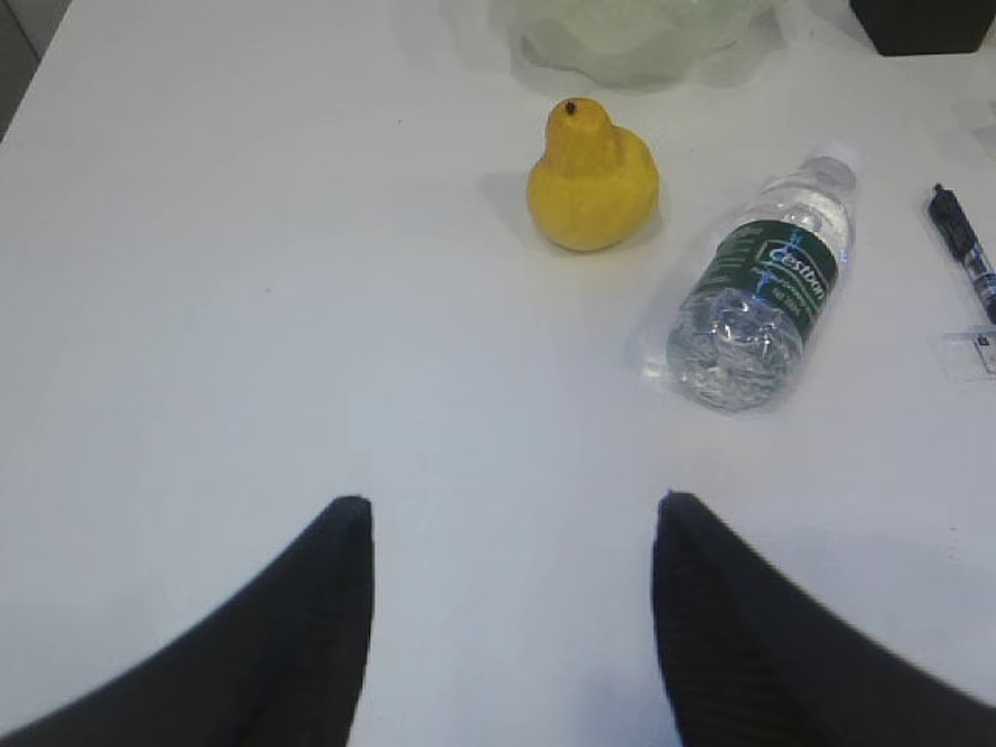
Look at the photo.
the pear seen at (592, 173) left/right of gripper:
Right.
Hand cam up/down from the gripper axis for the pear seen at (592, 173):
Up.
forward gripper travel left to the pear seen at (592, 173):
0.313 m.
